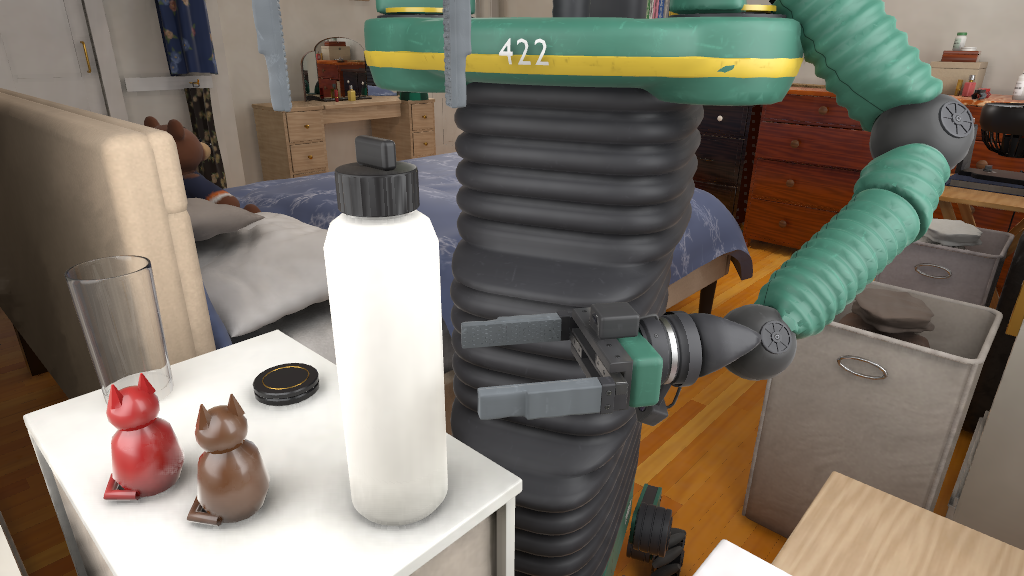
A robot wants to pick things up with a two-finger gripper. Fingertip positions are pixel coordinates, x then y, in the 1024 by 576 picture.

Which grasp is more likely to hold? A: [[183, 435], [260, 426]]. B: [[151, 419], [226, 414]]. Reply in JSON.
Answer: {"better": "A", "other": "misses"}

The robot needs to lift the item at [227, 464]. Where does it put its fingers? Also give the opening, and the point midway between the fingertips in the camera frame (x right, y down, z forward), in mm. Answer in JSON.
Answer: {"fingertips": [[173, 447], [267, 418]], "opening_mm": 74, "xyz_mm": [-246, 123, 518]}

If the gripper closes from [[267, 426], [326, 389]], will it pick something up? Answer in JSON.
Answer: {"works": false, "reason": "slips"}

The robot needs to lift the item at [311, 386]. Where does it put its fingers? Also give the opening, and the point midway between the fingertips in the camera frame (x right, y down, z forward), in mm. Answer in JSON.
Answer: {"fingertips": [[246, 395], [326, 380]], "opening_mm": 90, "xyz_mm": [-269, 120, 730]}

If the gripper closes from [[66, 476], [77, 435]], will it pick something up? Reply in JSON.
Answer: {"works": false, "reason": "misses"}

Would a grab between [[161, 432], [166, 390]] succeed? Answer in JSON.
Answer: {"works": false, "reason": "slips"}

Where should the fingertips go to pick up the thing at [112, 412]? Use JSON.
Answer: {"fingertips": [[109, 436], [161, 386]]}

